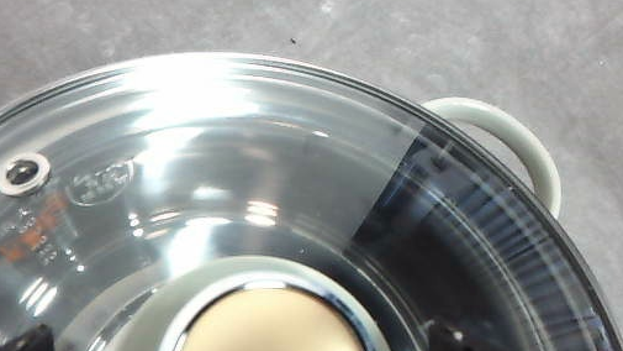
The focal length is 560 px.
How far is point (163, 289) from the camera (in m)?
0.136
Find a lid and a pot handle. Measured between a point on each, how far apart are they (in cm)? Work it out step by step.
Lid: at (143, 171), depth ≈ 20.7 cm
Pot handle: at (484, 115), depth ≈ 22.9 cm
Gap in the image plane ≈ 13.7 cm
Depth gap = 22.9 - 20.7 = 2.2 cm
Distance = sqrt(gap in the image plane^2 + depth gap^2) = sqrt(13.7^2 + 2.2^2) = 13.9 cm
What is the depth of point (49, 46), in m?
0.362
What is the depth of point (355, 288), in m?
0.229
